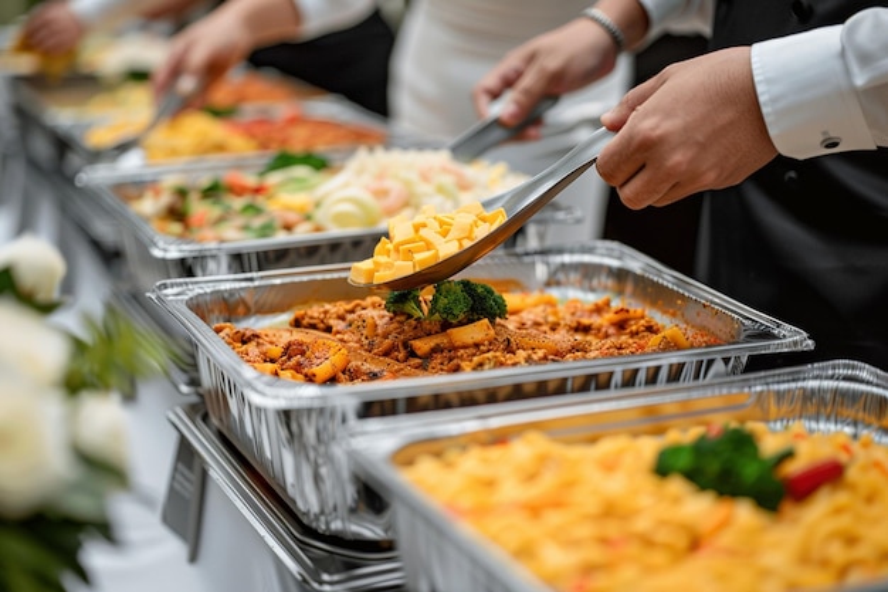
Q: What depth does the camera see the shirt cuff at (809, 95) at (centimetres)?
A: 111.1 centimetres
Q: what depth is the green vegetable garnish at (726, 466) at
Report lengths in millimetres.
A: 944 millimetres
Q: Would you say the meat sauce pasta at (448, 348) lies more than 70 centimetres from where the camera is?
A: Yes
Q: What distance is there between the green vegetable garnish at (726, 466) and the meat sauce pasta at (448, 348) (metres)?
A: 0.298 metres
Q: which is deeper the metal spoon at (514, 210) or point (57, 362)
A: The metal spoon at (514, 210)
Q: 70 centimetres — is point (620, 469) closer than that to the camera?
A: No
